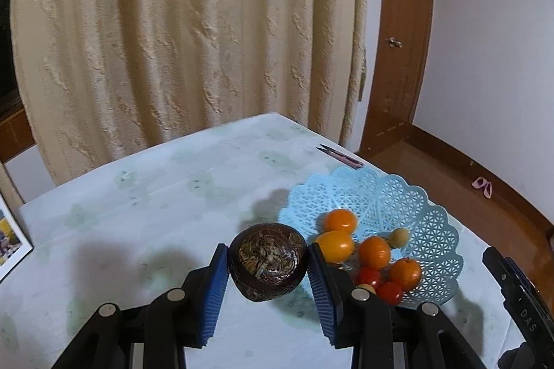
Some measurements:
- Planning a pinch grasp on the dark brown wrinkled round fruit at [267, 253]: how wide is it?
- Best guess: 0.04 metres.
- which is deeper the orange at [375, 251] or the dark brown wrinkled round fruit at [267, 253]
- That would be the orange.
- Find the real distance, not the image one, between the orange at [375, 251] and the dark brown wrinkled round fruit at [267, 253].
- Best guess: 0.17 metres.
